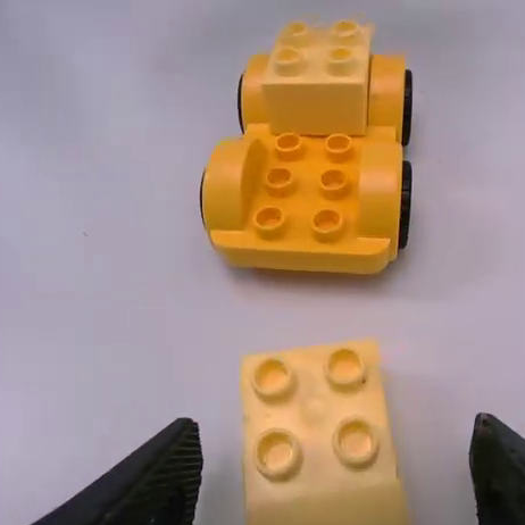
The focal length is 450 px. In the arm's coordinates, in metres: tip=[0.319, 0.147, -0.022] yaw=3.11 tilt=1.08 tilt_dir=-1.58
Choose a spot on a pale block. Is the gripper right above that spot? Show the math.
Pale block: at (316, 96)
Going straight down, the gripper lands at: (334, 441)
Offset right in the picture ≈ -0.004 m
Offset up in the picture ≈ 0.098 m
Picture right, in the arm's axes = (cos(yaw), sin(yaw)) = (cos(3.11), sin(3.11)) = (-1.000, 0.032)
Picture up, in the arm's axes = (-sin(yaw), cos(yaw)) = (-0.032, -1.000)
Move = offset right × picture right + offset up × picture up = -0.004 × (-1.000, 0.032) + 0.098 × (-0.032, -1.000) = (0.001, -0.098) m
Target = tip + move = (0.319, 0.147) + (0.001, -0.098) = (0.320, 0.049) m
Length of the move = √(0.001² + (-0.098)²) = 0.098 m
Lined up (within 0.02 m)? 0.098 ≥ 0.02, so no
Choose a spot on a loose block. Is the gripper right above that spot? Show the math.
Loose block: at (318, 408)
Going straight down, the gripper lands at: (334, 441)
Offset right in the picture ≈ -0.003 m
Offset up in the picture ≈ 0.006 m
Picture right, in the arm's axes = (cos(yaw), sin(yaw)) = (cos(3.11), sin(3.11)) = (-1.000, 0.032)
Picture up, in the arm's axes = (-sin(yaw), cos(yaw)) = (-0.032, -1.000)
Move = offset right × picture right + offset up × picture up = -0.003 × (-1.000, 0.032) + 0.006 × (-0.032, -1.000) = (0.003, -0.006) m
Target = tip + move = (0.319, 0.147) + (0.003, -0.006) = (0.322, 0.141) m
Length of the move = √(0.003² + (-0.006)²) = 0.007 m
Lined up (within 0.02 m)? 0.007 < 0.02, so yes
